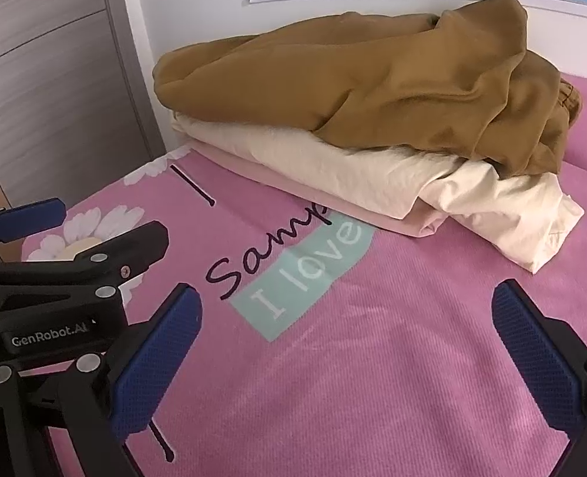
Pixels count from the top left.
Checking the spot at x=302, y=196 against the spot at x=349, y=443, the one with less depth is the spot at x=349, y=443.
In the depth comparison of the spot at x=98, y=141 and the spot at x=254, y=431, the closer one is the spot at x=254, y=431.
Looking at the spot at x=148, y=352 and the spot at x=221, y=257, what sits nearer the lens is the spot at x=148, y=352.
Taking depth into account, the spot at x=148, y=352 and the spot at x=302, y=196 are 234 mm apart.
The distance from the camera to the spot at x=220, y=305 is 242 mm.
